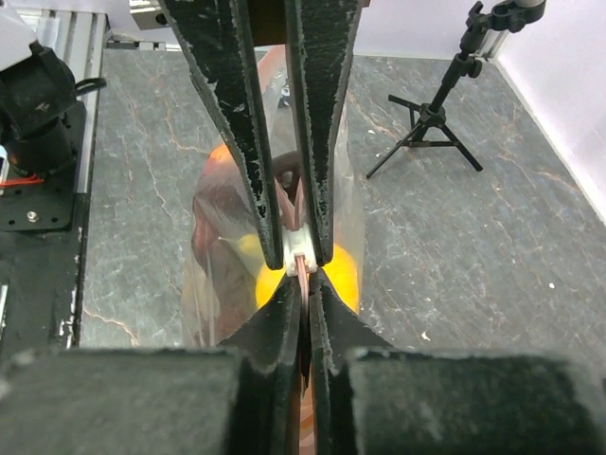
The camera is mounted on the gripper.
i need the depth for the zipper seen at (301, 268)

~12.4cm

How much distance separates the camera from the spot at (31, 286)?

~40.5cm

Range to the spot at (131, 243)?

~45.2cm

